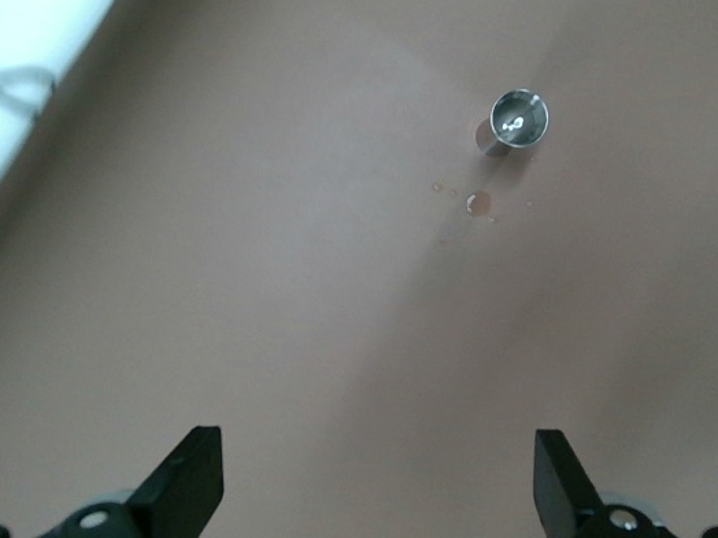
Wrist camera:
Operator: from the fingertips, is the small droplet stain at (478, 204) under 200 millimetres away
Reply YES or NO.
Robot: NO
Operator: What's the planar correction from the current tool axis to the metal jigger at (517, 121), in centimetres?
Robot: Right by 10.8 centimetres, then up by 14.3 centimetres
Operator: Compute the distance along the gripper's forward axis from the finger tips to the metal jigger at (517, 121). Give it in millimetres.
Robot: ~358 millimetres
